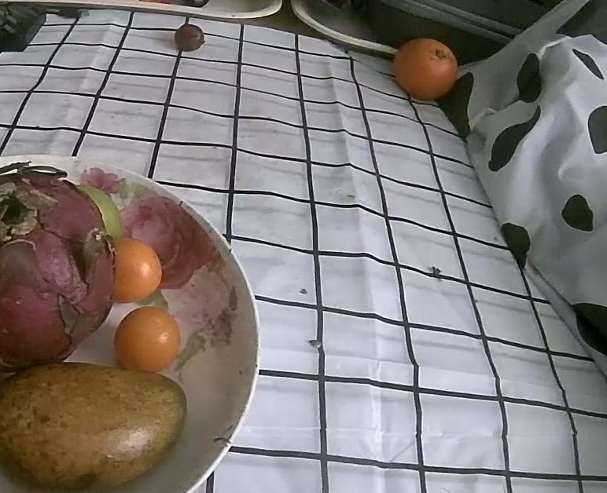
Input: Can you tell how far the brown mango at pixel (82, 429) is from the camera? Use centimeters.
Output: 16.8
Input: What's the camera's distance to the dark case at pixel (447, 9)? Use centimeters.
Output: 45.5
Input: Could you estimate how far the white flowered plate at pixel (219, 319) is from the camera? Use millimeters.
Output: 240
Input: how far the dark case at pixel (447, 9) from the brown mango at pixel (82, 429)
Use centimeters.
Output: 43.0
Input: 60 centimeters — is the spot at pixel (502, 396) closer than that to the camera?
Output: Yes.
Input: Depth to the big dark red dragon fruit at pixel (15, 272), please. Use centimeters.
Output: 17.0
